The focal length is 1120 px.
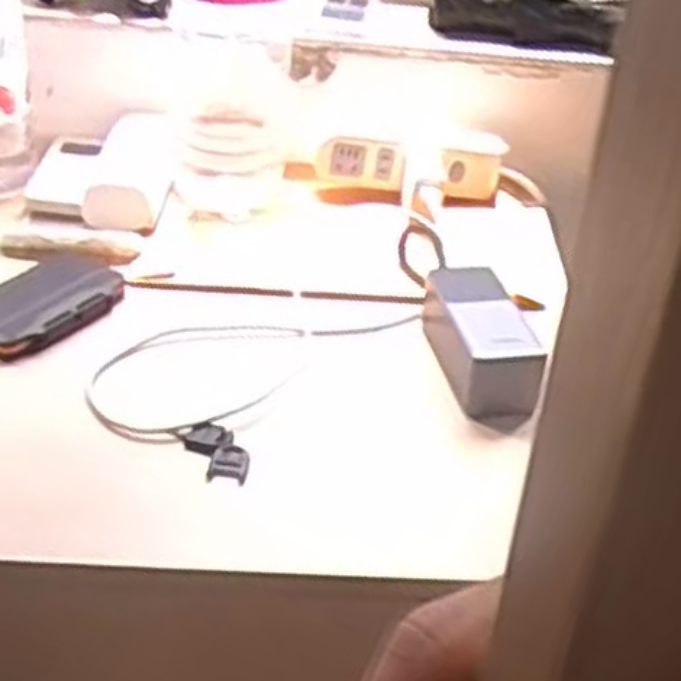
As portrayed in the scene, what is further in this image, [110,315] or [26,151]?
[26,151]

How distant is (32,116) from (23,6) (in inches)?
3.57

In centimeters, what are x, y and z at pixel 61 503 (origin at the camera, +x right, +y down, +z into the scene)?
(-21.2, 12.5, 84.7)

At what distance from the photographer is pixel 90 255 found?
91.4cm

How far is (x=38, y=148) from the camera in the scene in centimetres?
103.4

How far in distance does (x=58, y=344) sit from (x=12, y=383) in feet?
0.14

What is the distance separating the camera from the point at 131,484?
87.4 centimetres

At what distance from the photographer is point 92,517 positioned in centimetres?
86.3

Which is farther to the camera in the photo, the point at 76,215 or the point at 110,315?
the point at 76,215

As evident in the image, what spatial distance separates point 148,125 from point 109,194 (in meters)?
0.14

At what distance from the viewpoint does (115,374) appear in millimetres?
797

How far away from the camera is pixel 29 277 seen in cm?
88.2

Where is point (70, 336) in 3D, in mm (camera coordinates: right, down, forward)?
(-198, -1, 827)

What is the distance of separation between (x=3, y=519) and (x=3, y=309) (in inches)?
6.11

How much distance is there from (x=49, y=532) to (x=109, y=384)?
141 millimetres

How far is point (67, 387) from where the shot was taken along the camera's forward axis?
833mm

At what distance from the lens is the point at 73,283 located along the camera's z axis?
87.2cm

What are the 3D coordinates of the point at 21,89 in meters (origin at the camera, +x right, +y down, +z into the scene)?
(-0.278, -0.216, 1.007)

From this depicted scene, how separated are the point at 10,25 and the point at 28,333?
0.33 meters

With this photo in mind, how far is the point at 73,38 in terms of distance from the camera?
1026mm
